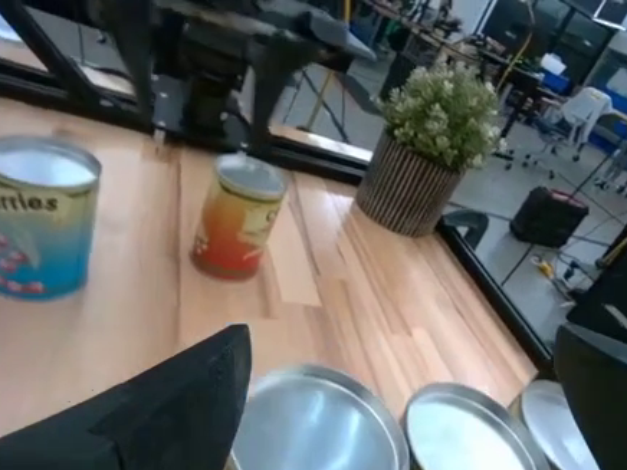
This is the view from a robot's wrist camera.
- Would the orange-sided can located at x=246, y=193 need a longer hook than the corn can located at x=557, y=417 to pull it in to the camera?
- Yes
- If the camera's far clipping plane were pulled steadily inward, which of the orange-sided can located at x=246, y=193 or the silver-lidded can located at x=317, y=466 would get clipped first?
- The orange-sided can
- In the OpenGL convention, where the camera looks down the negative z axis, which object has a z value nearer to zero, the silver-lidded can located at x=317, y=466 or the corn can located at x=557, y=417?
- The silver-lidded can
- Should the camera pan right to bring the corn can located at x=557, y=417 to the centre of the shot?
- Yes
- In a vertically flipped version of this photo, is the corn can located at x=557, y=417 on the right or left?
- Right
